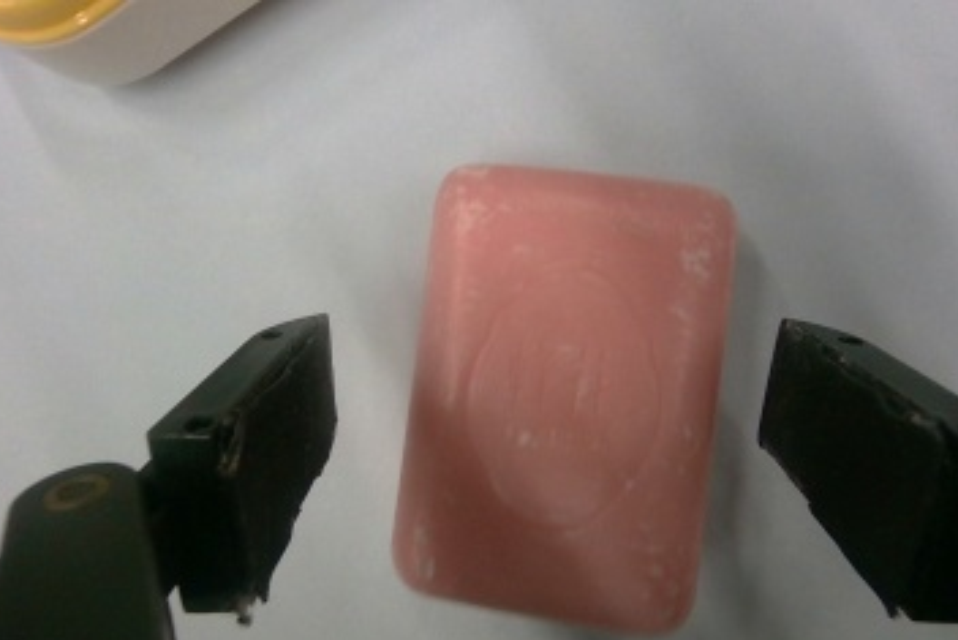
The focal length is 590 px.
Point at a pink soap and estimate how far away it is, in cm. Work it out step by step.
Location: (551, 497)
Opposite edges: (538, 614), (590, 176)
Size in pixels = sqrt((590 - 538)^2 + (614 - 176)^2) = 441 px
Actual size: about 7.3 cm
Distance from the camera = focal length * actual size / size in pixels = 590 * 7.3 / 441 = 9.8 cm
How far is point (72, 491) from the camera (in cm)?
6.3
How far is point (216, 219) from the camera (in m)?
0.134
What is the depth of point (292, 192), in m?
0.133
